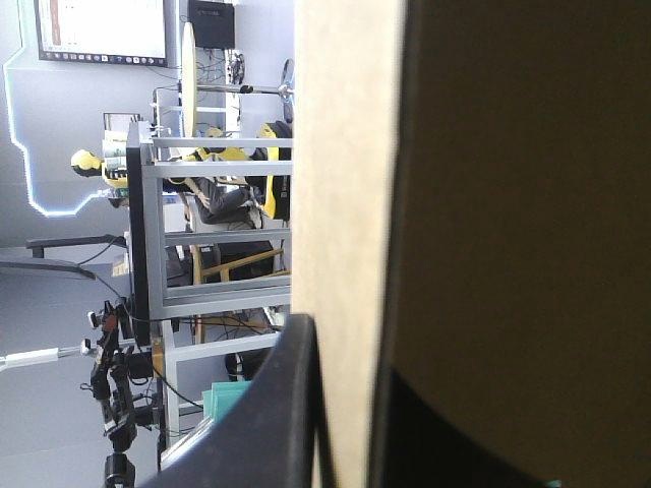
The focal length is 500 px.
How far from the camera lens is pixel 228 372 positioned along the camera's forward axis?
7.912ft

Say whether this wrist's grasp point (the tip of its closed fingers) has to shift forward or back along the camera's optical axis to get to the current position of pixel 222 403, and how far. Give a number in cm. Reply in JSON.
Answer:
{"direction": "forward", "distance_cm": 164.7}

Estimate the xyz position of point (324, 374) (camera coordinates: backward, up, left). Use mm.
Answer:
(-101, -31, -1)

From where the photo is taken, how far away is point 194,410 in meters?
2.182

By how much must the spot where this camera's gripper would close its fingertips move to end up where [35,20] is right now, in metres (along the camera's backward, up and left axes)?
(-4.527, 1.846, 2.622)

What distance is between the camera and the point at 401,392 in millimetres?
82

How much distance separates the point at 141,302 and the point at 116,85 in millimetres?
3589

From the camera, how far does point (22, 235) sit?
4695mm

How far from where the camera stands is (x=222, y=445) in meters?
0.068

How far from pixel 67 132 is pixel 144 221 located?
3.383 metres

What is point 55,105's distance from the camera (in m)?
4.756

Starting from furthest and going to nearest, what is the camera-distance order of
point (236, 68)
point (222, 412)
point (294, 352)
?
1. point (236, 68)
2. point (222, 412)
3. point (294, 352)

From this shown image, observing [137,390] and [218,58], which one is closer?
[137,390]

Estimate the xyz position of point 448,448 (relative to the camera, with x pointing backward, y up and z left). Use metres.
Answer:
(-0.066, -0.030, -0.016)

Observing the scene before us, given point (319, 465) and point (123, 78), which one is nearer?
point (319, 465)

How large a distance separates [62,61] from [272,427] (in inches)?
215.80

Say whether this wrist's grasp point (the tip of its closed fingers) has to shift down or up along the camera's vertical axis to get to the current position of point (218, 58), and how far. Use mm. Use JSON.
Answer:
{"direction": "up", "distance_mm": 1541}

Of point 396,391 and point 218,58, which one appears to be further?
point 218,58

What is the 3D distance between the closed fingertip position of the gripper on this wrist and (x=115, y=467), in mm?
2076

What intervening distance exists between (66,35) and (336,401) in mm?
5514

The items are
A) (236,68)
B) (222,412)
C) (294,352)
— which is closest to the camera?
(294,352)

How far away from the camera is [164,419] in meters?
2.172

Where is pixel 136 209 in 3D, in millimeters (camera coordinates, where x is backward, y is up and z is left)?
(-1991, 35, 729)

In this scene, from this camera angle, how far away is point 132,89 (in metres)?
5.010

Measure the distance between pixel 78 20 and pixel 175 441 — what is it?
4.218 metres

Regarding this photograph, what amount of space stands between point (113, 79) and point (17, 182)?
4.273 ft

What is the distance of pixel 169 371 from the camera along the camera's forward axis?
208.7 cm
